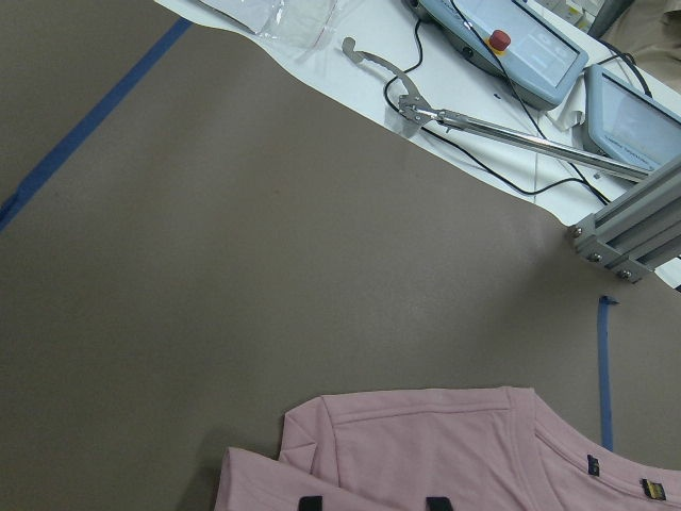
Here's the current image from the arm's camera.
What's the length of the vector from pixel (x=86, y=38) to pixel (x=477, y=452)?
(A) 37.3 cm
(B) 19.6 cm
A
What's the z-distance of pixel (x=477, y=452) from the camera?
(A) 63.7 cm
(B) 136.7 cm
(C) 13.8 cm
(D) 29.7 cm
D
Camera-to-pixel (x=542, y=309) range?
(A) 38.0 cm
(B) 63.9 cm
A
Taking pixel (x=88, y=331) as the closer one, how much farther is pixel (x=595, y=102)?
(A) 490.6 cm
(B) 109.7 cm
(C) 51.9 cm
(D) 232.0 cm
C
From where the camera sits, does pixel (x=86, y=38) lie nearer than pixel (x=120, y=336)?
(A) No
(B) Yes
A
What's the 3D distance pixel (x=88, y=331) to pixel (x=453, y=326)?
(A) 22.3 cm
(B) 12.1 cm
A
